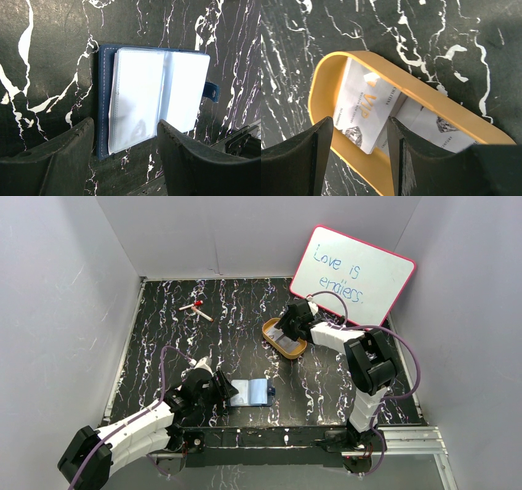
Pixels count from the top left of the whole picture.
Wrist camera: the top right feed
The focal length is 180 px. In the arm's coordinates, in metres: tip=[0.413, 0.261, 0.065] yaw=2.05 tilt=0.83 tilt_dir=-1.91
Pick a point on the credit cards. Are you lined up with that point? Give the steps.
Credit cards: pixel (366, 104)
Spot straight below the gripper: (371, 113)
Gap right in the image ≈ -0.006 m
Gap up in the image ≈ 0.009 m
Image right, in the arm's axes = (cos(yaw), sin(yaw)) = (cos(2.05), sin(2.05)) = (-0.461, 0.887)
Image up, in the arm's axes = (-sin(yaw), cos(yaw)) = (-0.887, -0.461)
Move = gap right · image right + gap up · image up = -0.006 · (-0.461, 0.887) + 0.009 · (-0.887, -0.461) = (-0.005, -0.009) m
Target = tip + move = (0.413, 0.261) + (-0.005, -0.009) = (0.408, 0.252) m
Length of the move = √((-0.005)² + (-0.009)²) = 0.010 m
Lined up (within 0.02 m)? 0.010 < 0.02, so yes
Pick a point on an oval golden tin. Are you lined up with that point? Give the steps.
Oval golden tin: pixel (325, 69)
Spot straight below the gripper: (371, 113)
Gap right in the image ≈ -0.045 m
Gap up in the image ≈ 0.039 m
Image right, in the arm's axes = (cos(yaw), sin(yaw)) = (cos(2.05), sin(2.05)) = (-0.461, 0.887)
Image up, in the arm's axes = (-sin(yaw), cos(yaw)) = (-0.887, -0.461)
Move = gap right · image right + gap up · image up = -0.045 · (-0.461, 0.887) + 0.039 · (-0.887, -0.461) = (-0.014, -0.058) m
Target = tip + move = (0.413, 0.261) + (-0.014, -0.058) = (0.399, 0.203) m
Length of the move = √((-0.014)² + (-0.058)²) = 0.060 m
Lined up (within 0.02 m)? 0.060 ≥ 0.02, so no
